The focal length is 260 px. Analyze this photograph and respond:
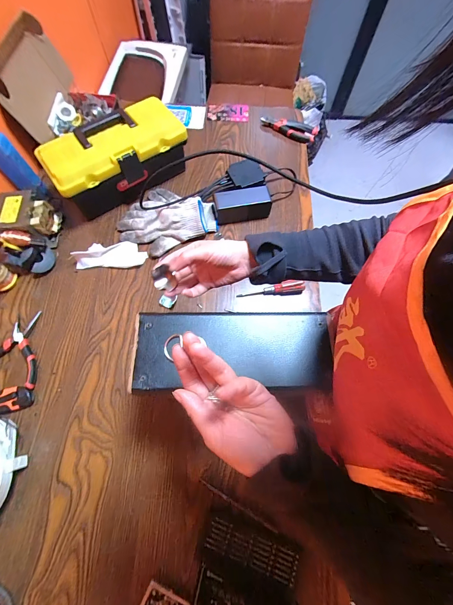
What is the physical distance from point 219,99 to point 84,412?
1.366 meters

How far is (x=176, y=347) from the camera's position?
0.217m

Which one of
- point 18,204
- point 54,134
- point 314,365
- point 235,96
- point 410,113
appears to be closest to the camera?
point 314,365

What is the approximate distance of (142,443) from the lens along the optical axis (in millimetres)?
446

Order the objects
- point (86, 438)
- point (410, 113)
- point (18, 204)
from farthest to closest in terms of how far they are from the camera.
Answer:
point (410, 113) → point (18, 204) → point (86, 438)

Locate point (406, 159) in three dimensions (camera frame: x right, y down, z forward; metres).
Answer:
(1.165, -0.924, 1.709)

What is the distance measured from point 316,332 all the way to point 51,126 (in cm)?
78.9

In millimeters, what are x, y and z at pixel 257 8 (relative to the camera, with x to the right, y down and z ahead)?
(108, -1005, 903)

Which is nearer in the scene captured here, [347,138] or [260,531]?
[260,531]

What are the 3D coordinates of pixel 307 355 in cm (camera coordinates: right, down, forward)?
(9.4, 6.2, 30.5)

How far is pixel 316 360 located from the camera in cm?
30.3

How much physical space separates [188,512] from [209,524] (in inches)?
1.42

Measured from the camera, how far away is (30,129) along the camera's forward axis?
1.929ft

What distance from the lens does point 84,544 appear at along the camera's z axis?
0.391m

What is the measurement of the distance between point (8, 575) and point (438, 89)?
257.5 cm

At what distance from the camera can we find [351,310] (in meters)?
0.236

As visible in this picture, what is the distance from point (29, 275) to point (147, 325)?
16.04 inches

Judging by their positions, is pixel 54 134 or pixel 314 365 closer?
pixel 314 365

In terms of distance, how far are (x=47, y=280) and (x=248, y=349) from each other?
1.568ft

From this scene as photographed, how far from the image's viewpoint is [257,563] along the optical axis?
37.3cm

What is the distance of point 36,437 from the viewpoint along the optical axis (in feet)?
1.445

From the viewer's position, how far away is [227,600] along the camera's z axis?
1.140 feet

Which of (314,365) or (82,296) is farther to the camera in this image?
(82,296)
